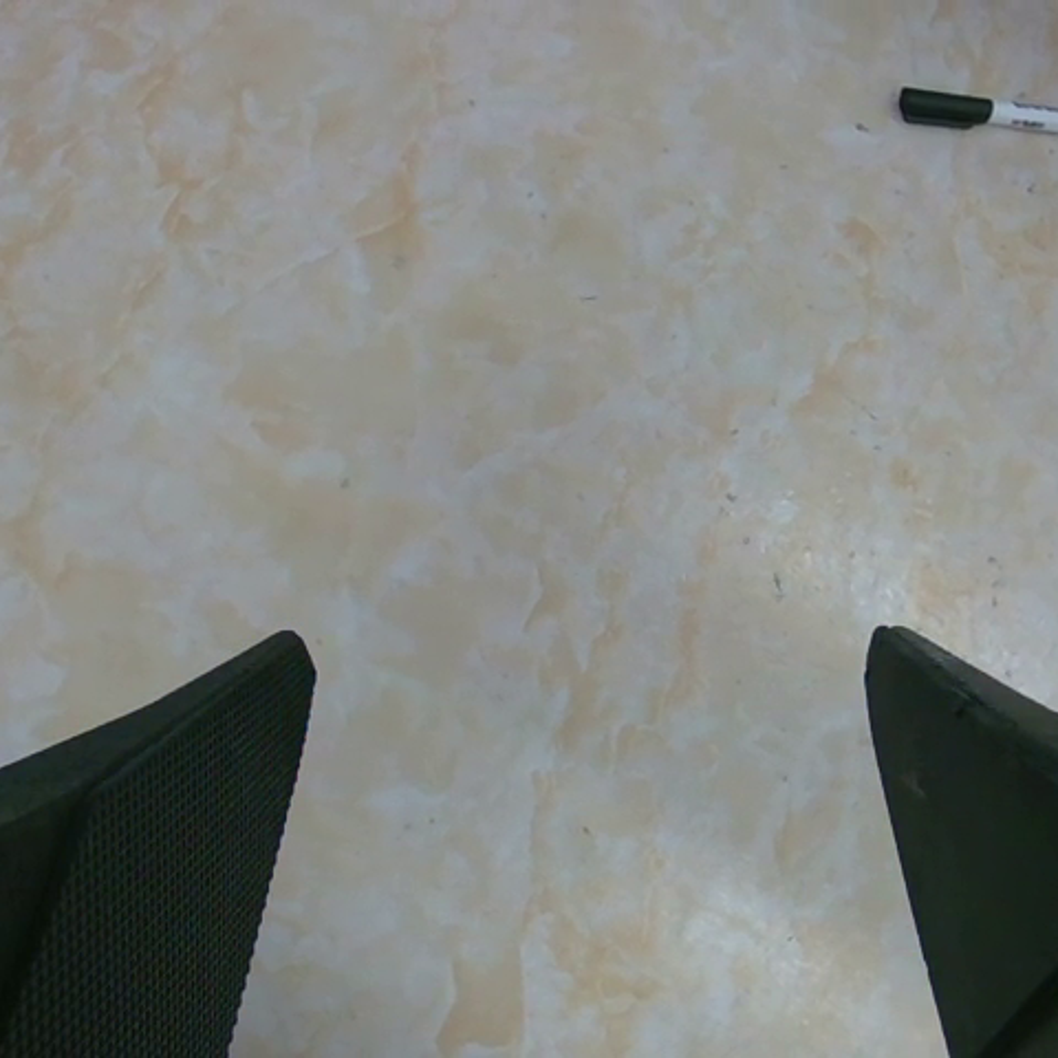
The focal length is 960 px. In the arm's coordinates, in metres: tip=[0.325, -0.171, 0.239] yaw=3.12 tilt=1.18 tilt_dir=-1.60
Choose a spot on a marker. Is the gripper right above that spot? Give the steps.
Marker: at (933, 109)
Going straight down, the gripper lands at: (578, 757)
Offset right in the picture ≈ 0.161 m
Offset up in the picture ≈ 0.291 m
Picture right, in the arm's axes = (cos(yaw), sin(yaw)) = (cos(3.12), sin(3.12)) = (-1.000, 0.022)
Picture up, in the arm's axes = (-sin(yaw), cos(yaw)) = (-0.022, -1.000)
Move = offset right × picture right + offset up × picture up = 0.161 × (-1.000, 0.022) + 0.291 × (-0.022, -1.000) = (-0.167, -0.287) m
New position = tip + move = (0.325, -0.171) + (-0.167, -0.287) = (0.158, -0.458) m
Length of the move = √((-0.167)² + (-0.287)²) = 0.332 m
Lined up (within 0.02 m)? 0.332 ≥ 0.02, so no
